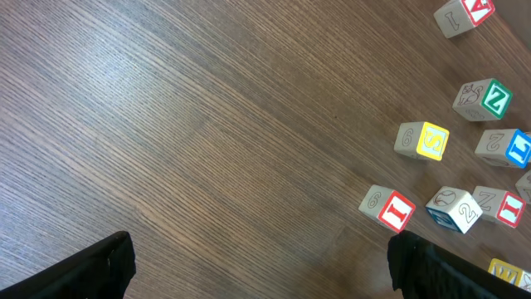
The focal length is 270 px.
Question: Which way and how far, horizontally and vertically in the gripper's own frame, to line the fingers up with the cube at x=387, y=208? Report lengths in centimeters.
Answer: Move the gripper 10.7 cm right and 7.7 cm down.

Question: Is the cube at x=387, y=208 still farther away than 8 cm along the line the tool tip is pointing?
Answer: Yes

